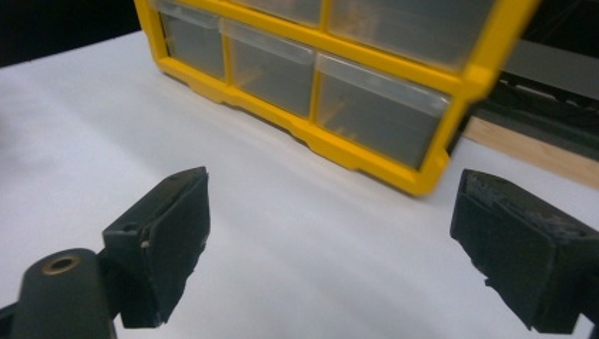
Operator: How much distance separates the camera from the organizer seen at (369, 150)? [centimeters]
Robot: about 29.9cm
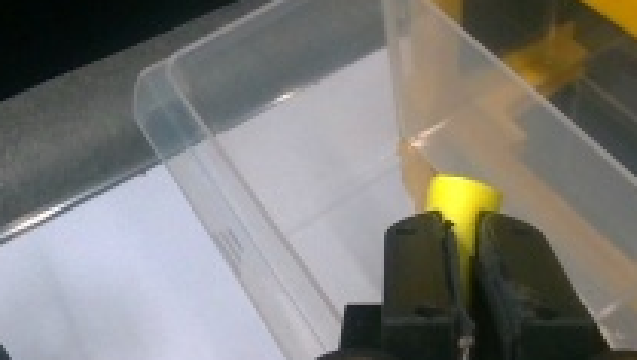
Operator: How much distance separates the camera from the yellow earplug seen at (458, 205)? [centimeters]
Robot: about 11.8cm
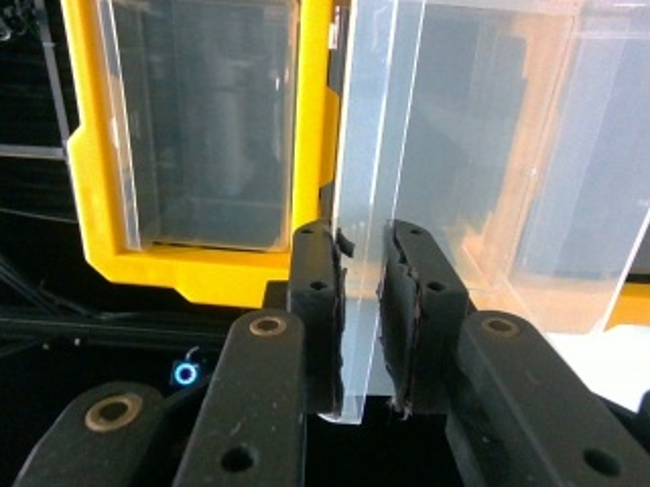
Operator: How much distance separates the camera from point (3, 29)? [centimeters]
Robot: about 168.9cm
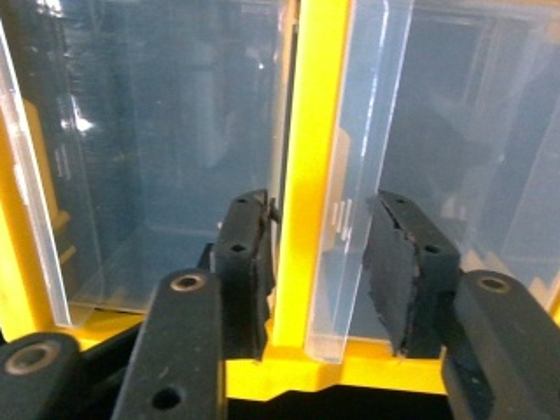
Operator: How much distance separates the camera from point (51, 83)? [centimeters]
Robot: about 11.4cm
